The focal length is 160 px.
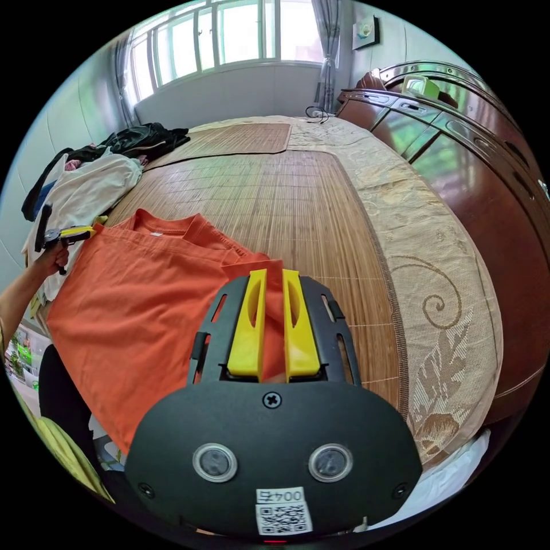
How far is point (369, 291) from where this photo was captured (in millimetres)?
211

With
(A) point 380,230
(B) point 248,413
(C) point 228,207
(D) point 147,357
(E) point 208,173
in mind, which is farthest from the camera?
(E) point 208,173

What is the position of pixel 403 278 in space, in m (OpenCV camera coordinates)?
(0.206, -0.002, 0.211)

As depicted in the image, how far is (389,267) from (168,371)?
1.178 ft

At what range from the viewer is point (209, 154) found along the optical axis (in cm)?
48.4

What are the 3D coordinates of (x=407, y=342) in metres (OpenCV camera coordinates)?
(0.180, 0.087, 0.165)

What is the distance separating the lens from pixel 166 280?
0.22 metres

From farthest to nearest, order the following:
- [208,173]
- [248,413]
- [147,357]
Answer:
[208,173] > [147,357] > [248,413]

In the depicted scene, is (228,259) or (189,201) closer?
(228,259)

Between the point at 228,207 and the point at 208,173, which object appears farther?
the point at 208,173

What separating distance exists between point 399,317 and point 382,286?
0.05m

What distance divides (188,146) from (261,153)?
48.5cm

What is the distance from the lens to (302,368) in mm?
61

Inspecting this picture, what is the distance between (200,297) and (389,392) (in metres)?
0.28

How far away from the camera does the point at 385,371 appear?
15.3 cm

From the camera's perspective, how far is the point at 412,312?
18.2cm

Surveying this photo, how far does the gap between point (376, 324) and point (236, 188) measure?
1.339 ft

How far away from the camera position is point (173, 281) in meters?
0.22

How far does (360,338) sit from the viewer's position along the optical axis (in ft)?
0.59

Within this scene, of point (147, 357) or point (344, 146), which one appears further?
point (344, 146)

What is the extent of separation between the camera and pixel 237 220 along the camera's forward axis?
0.965 feet

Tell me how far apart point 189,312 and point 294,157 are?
0.54 meters

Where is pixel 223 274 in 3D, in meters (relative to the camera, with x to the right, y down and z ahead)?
(-0.075, -0.006, 0.218)
